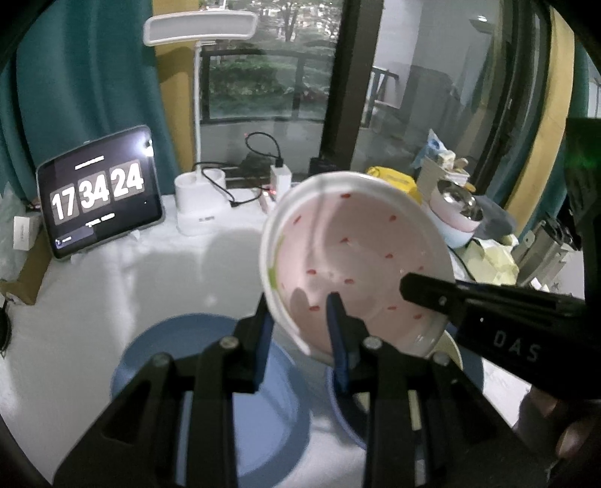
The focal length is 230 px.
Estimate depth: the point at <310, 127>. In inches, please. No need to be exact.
22 in
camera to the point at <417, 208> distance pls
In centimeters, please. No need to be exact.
14 cm
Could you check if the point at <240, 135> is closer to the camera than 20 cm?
No
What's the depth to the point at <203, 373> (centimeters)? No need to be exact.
6 cm
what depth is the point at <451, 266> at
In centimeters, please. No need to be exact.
13 cm
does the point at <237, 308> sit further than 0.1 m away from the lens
Yes
